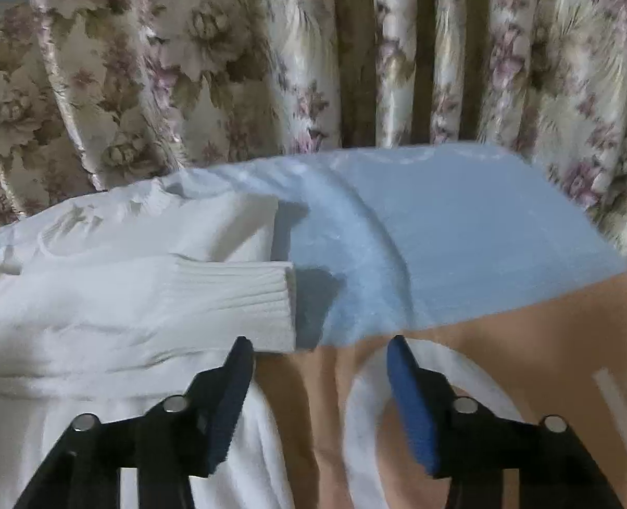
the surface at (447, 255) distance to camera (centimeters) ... 22
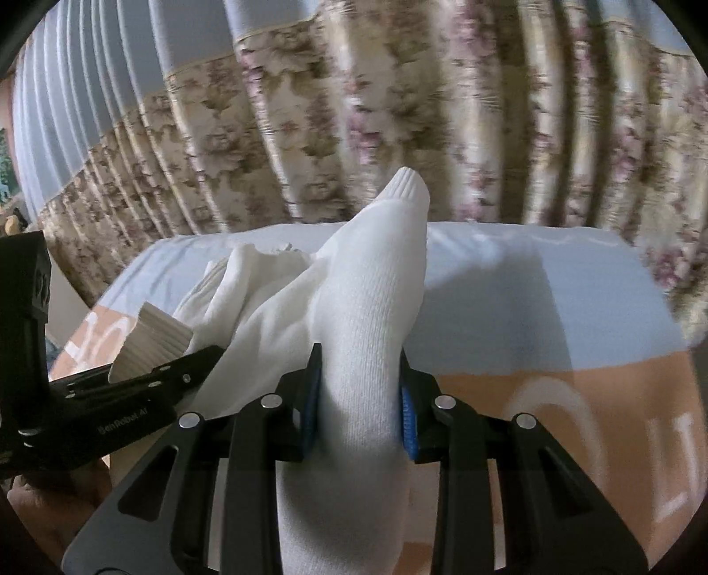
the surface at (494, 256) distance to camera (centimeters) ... 30
